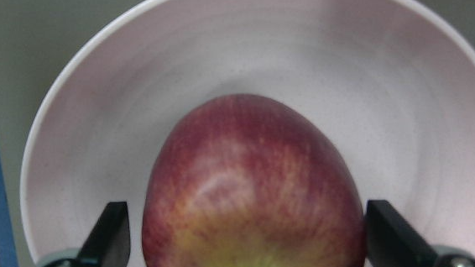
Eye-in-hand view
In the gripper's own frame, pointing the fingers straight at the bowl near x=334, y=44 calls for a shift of 1.3 inches to the right and 2.6 inches up.
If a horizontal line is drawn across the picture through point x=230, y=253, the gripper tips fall above it.
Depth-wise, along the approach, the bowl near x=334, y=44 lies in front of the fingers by 0.2 inches.
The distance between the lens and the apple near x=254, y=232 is 4.0 inches.
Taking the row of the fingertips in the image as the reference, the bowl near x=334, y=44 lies above it.
